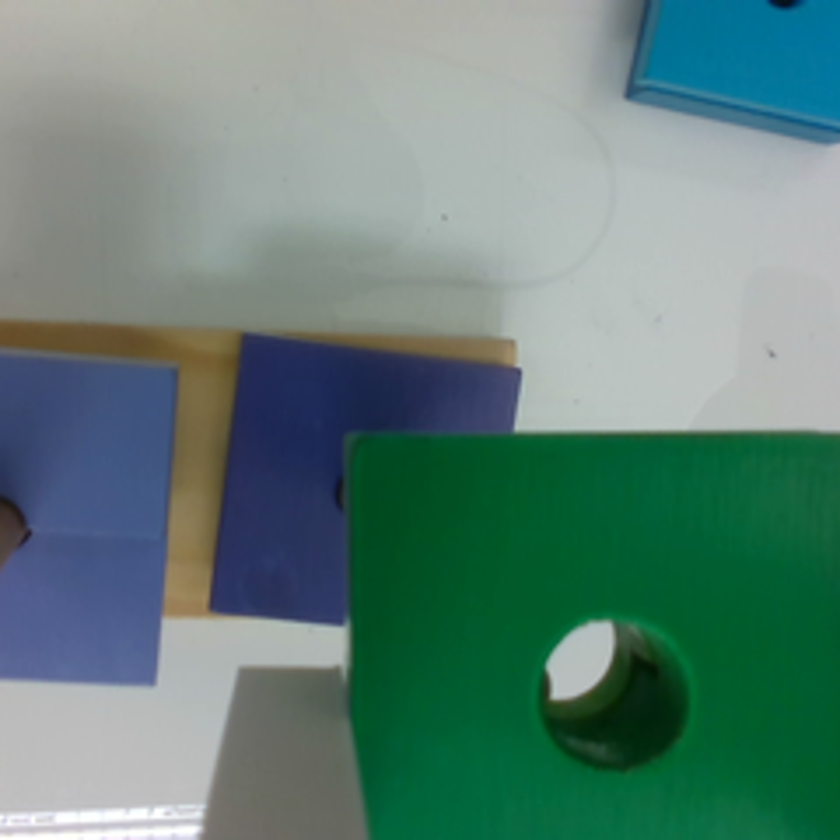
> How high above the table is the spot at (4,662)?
80mm
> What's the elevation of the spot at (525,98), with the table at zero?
0mm
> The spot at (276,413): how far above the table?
34mm
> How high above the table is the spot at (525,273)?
0mm
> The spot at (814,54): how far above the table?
23mm
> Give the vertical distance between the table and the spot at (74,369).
86mm
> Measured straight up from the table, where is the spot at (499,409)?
36mm
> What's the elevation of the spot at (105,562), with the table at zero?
81mm
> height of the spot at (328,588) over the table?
33mm
